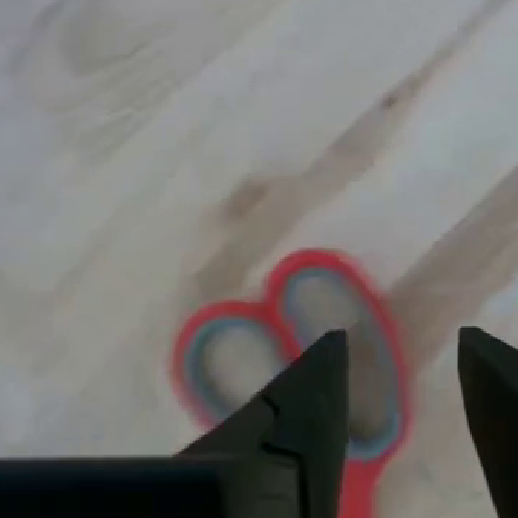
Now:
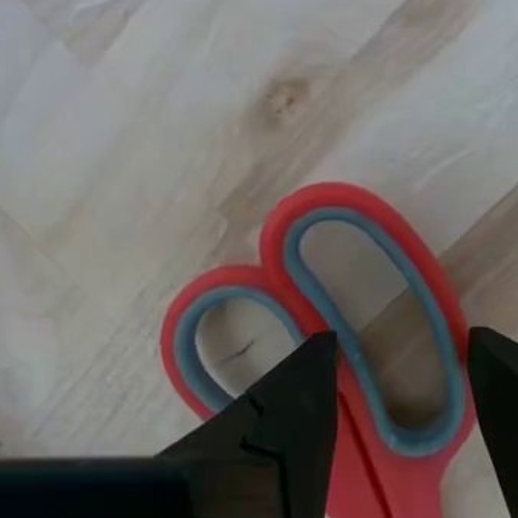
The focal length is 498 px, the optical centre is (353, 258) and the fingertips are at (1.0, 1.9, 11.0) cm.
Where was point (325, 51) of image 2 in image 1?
[282, 167]
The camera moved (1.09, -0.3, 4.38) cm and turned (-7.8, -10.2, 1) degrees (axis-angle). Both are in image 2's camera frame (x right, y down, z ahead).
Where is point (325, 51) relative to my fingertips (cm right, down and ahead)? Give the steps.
In image 1: (282, 167)
Lens distortion: small
Corrected for the turn = (282, 167) rotated by (7.8, 10.2, -1) degrees = (368, 96)
Parallax in y = 96 - 51 = 45 px
Pixels from centre = 96 - 258 = -162 px
Depth = (focal length * move down - pixels from centre * move ahead) / parallax = (498 * (-0.3) - (-162) * 4.38) / 45 = (-149.4 - (-709.56)) / 45 = 560.16 / 45 = 12.4 cm
Right of the camera = (x - centre x) * depth / focal length = (325 - 353) * 12.4 / 498 = -0.7 cm
Down from the camera = (y - centre y) * depth / focal length = (51 - 258) * 12.4 / 498 = -5.2 cm
Offset = (right, down, depth) - fingertips = (-0.7, -5.2, 12.4) - (1.0, 1.9, 11.0) = (-1.7, -7.1, 1.4) cm
Between the fingers? no
